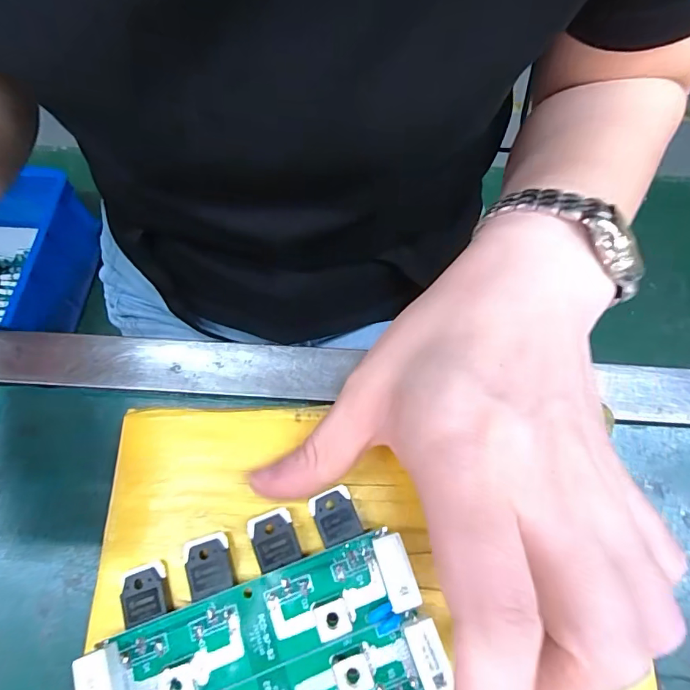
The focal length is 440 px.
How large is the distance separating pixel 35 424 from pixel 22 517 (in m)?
0.039

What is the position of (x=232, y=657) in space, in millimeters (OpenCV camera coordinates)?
(-37, 102, 143)

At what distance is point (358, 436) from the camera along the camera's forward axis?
0.491 ft

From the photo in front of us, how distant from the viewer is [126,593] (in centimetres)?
15.2

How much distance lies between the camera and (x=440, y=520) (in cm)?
11.1

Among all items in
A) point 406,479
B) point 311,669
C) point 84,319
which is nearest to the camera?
point 311,669

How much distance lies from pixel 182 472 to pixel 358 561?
76 mm

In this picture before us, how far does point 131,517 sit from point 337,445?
0.088 metres

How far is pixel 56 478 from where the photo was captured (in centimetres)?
18.9

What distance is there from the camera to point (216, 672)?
14.2 centimetres

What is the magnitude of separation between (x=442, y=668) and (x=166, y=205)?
10.23 inches

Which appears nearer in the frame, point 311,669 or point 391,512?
point 311,669

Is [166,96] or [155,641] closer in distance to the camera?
[155,641]

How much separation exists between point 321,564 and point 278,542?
1.7 cm

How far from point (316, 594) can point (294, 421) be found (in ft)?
0.203

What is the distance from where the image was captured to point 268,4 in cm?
15.2

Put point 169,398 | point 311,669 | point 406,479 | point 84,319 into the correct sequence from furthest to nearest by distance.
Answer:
point 84,319 > point 169,398 > point 406,479 > point 311,669

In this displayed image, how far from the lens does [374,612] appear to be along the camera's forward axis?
0.146m

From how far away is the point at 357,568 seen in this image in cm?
15.1

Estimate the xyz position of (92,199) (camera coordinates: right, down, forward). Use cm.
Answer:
(-58.4, -33.7, 101.5)

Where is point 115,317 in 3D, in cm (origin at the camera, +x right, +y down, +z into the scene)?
(-21.6, -2.6, 41.4)

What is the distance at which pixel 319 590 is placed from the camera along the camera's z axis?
0.489ft

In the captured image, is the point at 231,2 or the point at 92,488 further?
the point at 92,488
